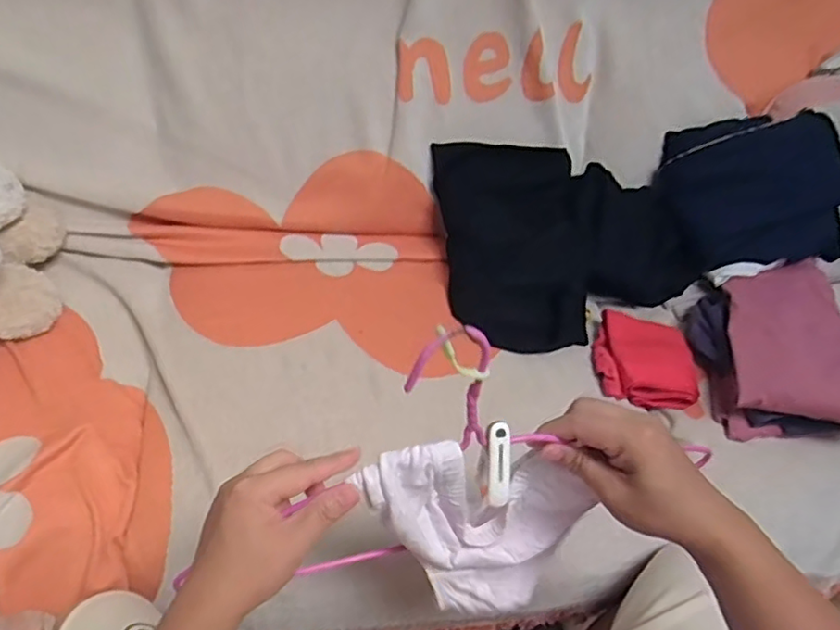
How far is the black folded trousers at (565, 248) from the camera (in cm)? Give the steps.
Edge pixels: (446, 262), (695, 262)
True size ≈ 35.4 cm
Size in pixels = 695 − 446 = 249 px
Focal length ≈ 610 px
Depth = focal length × true size / size in pixels = 610 × 35.4 / 249 = 86.7 cm
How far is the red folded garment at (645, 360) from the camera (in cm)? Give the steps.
Edge pixels: (592, 367), (698, 368)
True size ≈ 13.7 cm
Size in pixels = √((698 − 592)² + (368 − 367)²) = 106 px
Depth = focal length × true size / size in pixels = 610 × 13.7 / 106 = 78.8 cm
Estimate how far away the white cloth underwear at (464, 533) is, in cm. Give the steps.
Edge pixels: (365, 501), (597, 501)
True size ≈ 18.4 cm
Size in pixels = 597 − 365 = 232 px
Depth = focal length × true size / size in pixels = 610 × 18.4 / 232 = 48.4 cm
